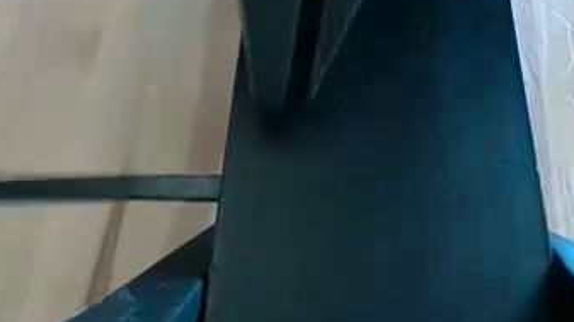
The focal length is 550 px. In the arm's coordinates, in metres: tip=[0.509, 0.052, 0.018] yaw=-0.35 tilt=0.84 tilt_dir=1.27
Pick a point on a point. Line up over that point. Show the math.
Point: at (271, 43)
Where the gripper would land: (375, 240)
Error right in the picture ≈ -0.015 m
Error up in the picture ≈ 0.015 m
Picture right, in the arm's axes = (cos(yaw), sin(yaw)) = (cos(-0.35), sin(-0.35)) = (0.939, -0.343)
Picture up, in the arm's axes = (-sin(yaw), cos(yaw)) = (0.343, 0.939)
Move = error right × picture right + error up × picture up = -0.015 × (0.939, -0.343) + 0.015 × (0.343, 0.939) = (-0.009, 0.019) m
Target = tip + move = (0.509, 0.052) + (-0.009, 0.019) = (0.500, 0.071) m
Distance to move = √((-0.009)² + 0.019²) = 0.021 m
Lined up already (within 0.02 m)? 0.021 ≥ 0.02, so no
